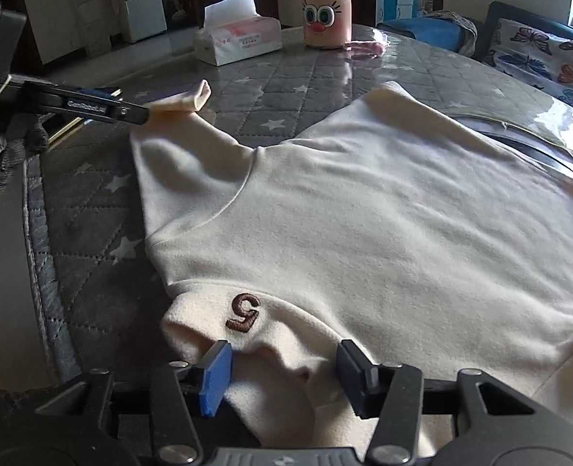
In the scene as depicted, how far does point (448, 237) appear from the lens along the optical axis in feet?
0.738

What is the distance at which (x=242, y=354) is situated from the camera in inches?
5.62

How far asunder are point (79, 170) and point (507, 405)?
37.9 cm

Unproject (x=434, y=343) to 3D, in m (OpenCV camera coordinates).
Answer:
(0.075, 0.055, 0.166)

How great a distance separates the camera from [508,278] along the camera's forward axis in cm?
19.6

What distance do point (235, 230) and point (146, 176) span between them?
10.2 cm

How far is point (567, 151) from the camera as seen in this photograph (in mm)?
315

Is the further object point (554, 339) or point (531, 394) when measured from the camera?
point (554, 339)

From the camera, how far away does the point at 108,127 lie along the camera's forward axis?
1.266 ft

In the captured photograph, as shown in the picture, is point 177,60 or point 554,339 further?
point 177,60

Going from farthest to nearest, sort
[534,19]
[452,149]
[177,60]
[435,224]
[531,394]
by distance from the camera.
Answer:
[534,19], [177,60], [452,149], [435,224], [531,394]

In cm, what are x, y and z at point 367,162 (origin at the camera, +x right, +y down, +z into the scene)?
(6.5, -5.8, 28.5)

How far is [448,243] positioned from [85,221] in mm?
272

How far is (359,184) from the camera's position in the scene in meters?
0.262

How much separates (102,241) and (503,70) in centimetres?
167.9

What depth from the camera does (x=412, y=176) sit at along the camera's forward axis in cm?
27.3

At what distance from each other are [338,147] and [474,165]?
0.405 feet

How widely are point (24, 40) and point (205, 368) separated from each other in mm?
5102

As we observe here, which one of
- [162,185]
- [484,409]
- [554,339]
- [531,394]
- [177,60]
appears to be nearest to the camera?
[484,409]

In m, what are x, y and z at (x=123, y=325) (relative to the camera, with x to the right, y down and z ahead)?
(-0.095, 0.052, 0.189)

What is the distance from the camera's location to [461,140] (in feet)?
1.012

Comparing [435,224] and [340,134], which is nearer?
[435,224]

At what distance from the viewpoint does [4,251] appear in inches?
52.72
